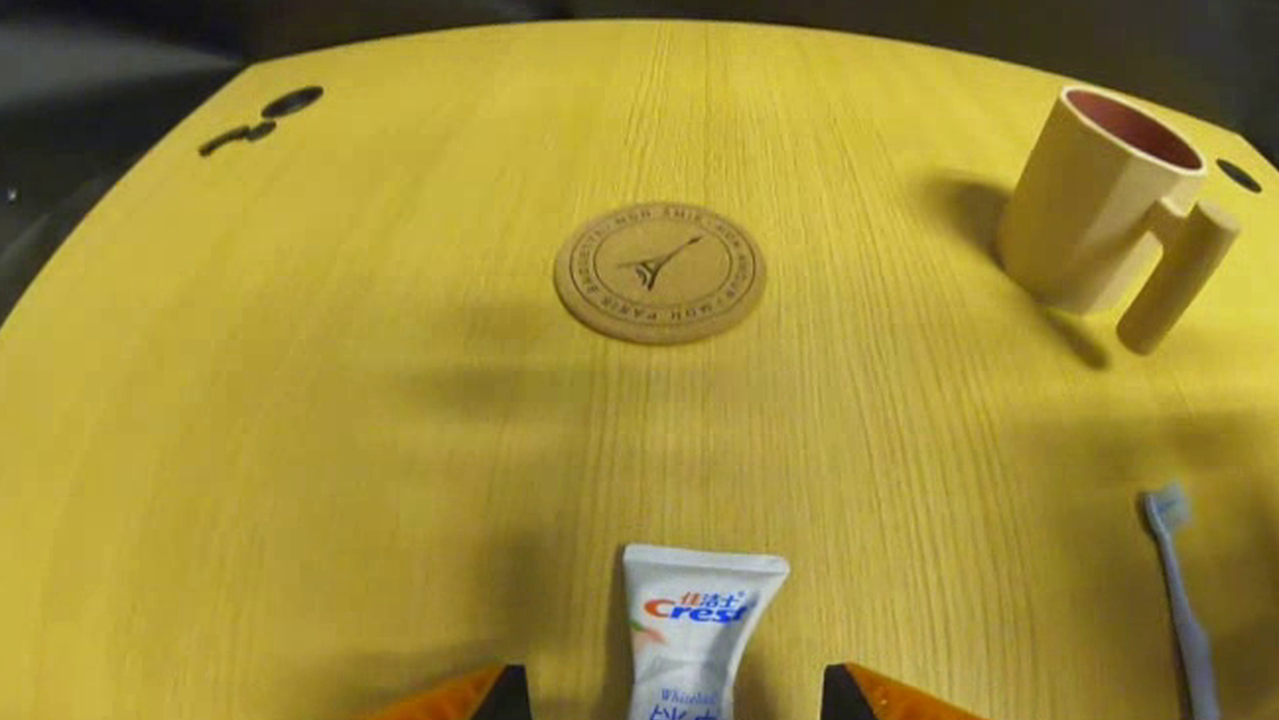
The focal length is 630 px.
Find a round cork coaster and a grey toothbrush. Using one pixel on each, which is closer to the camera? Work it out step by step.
Round cork coaster: pixel (659, 271), depth ≈ 26.6 cm
Grey toothbrush: pixel (1183, 620), depth ≈ 16.4 cm
Compare the depths: 16.4 < 26.6
Closer to the camera: grey toothbrush
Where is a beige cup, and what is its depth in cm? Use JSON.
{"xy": [1102, 200], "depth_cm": 20.9}
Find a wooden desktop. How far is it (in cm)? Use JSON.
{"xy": [251, 466], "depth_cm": 19.4}
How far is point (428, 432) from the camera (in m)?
0.209
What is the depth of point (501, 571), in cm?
18.0
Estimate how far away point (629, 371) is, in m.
0.231
